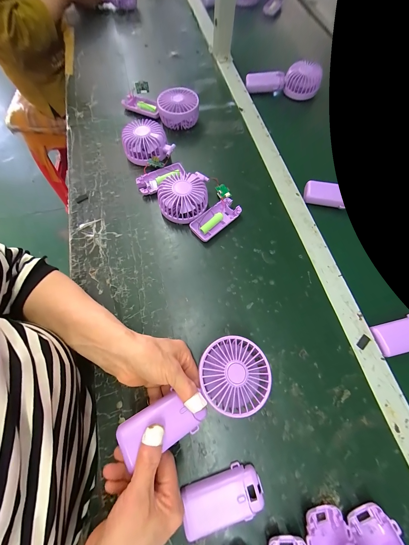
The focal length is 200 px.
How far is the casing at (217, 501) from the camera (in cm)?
23.3
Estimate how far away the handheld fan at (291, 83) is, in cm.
50.7
